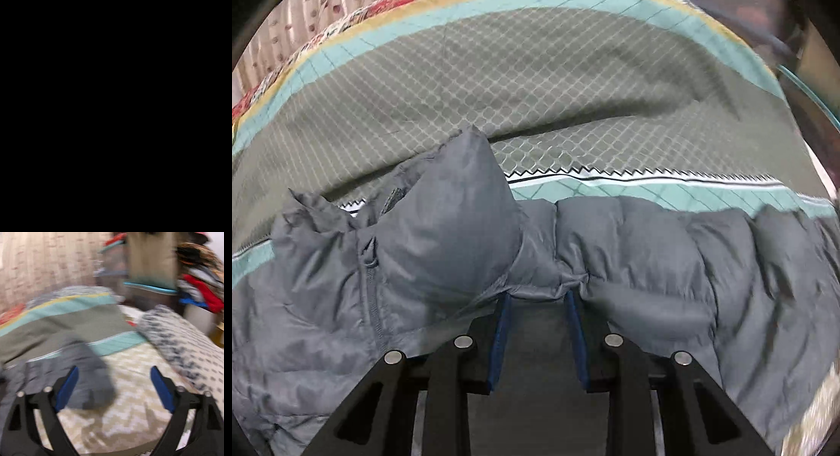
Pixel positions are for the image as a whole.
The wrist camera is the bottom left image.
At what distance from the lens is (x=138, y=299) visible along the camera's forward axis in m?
0.62

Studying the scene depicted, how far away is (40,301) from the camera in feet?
1.66

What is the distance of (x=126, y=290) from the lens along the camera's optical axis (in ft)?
2.30

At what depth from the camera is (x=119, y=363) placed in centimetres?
28.6

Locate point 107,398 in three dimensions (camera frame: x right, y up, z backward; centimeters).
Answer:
(-1.0, -11.7, -20.6)

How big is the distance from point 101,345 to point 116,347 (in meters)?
0.05

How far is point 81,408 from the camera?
0.617 feet

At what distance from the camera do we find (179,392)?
6.6 cm

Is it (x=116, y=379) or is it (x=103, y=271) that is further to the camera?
(x=103, y=271)

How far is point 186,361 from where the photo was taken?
21.0 centimetres

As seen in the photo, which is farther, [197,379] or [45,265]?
[45,265]

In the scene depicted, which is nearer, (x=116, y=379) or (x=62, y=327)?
(x=116, y=379)

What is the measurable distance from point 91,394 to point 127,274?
785 mm

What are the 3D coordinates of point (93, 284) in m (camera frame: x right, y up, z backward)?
(-0.238, 0.751, -1.194)

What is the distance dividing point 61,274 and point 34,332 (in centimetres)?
91.4

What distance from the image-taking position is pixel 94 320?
1.636ft

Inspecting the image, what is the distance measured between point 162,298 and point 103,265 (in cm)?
98.2

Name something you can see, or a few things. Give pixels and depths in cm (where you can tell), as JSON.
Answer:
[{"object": "cream bedspread", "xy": [129, 412], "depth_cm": 17.5}, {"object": "jacket", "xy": [92, 366]}]
